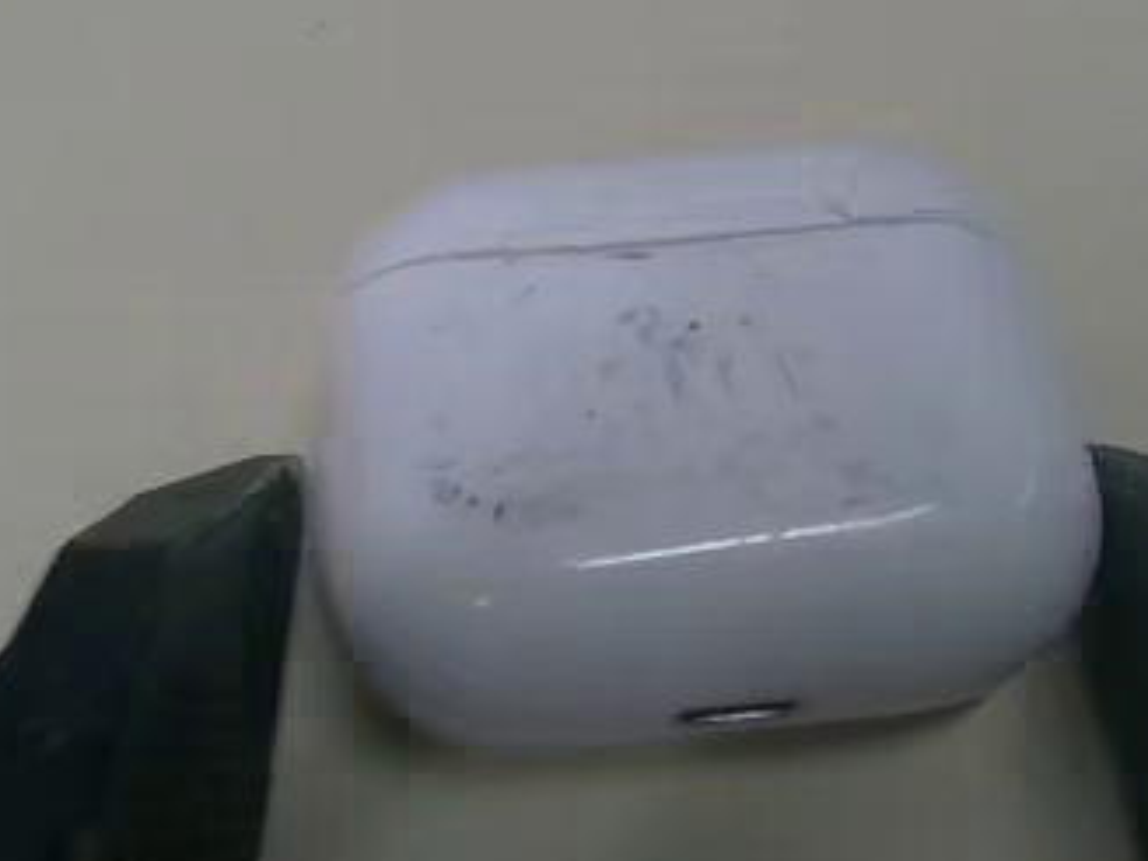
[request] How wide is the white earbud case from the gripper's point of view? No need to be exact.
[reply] 5 cm
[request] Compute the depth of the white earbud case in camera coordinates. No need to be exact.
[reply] 8 cm
